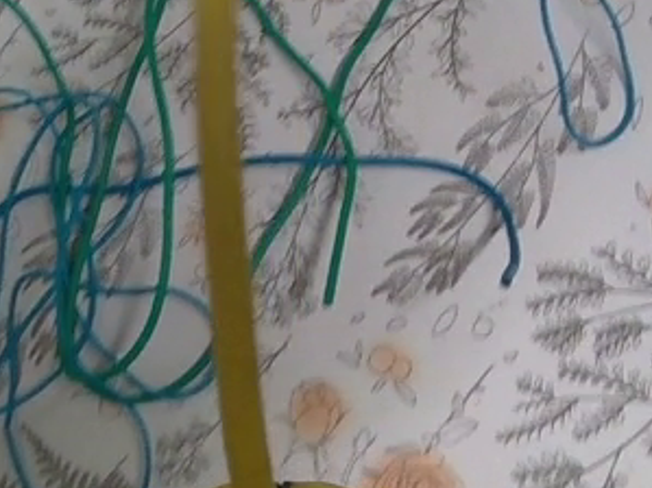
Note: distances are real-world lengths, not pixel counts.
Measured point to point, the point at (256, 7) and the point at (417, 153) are 7.7 centimeters apart.
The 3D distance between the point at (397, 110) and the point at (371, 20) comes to 3.3 centimeters.
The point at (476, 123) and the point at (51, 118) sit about 14.7 centimeters from each other.
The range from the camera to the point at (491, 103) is 28.1 centimeters.
